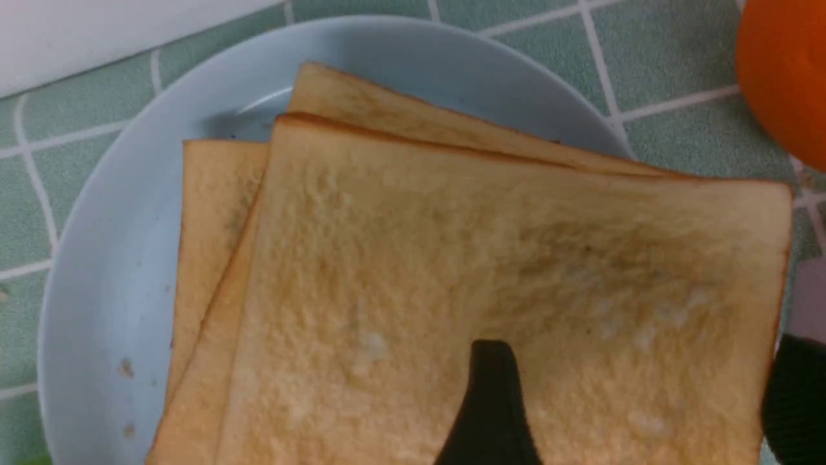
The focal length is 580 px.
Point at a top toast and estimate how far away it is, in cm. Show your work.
Location: (452, 245)
Edges: (249, 287), (770, 362)
Size in the image = √((770 − 249)² + (362 − 287)²) = 526 px
True size ≈ 11.8 cm
Depth = focal length × true size ÷ size in the image = 580 × 11.8 ÷ 526 = 13.0 cm
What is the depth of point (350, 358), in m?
0.141
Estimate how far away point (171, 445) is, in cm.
15.5
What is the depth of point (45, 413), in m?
0.181
